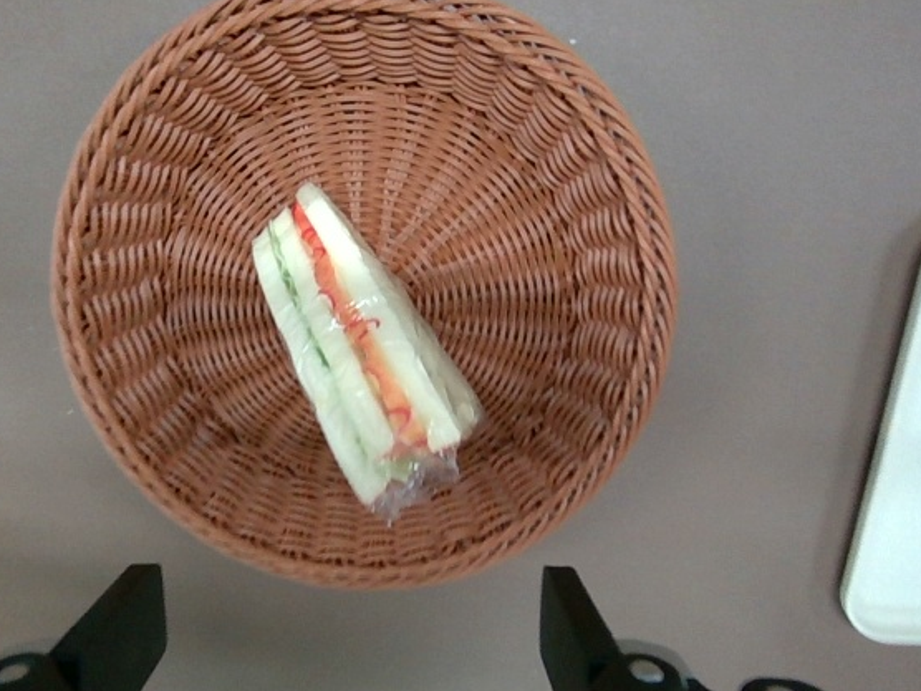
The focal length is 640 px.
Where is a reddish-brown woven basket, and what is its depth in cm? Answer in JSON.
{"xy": [479, 154], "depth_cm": 31.5}
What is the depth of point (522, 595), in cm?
40.4
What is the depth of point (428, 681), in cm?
42.5
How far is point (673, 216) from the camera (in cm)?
33.5
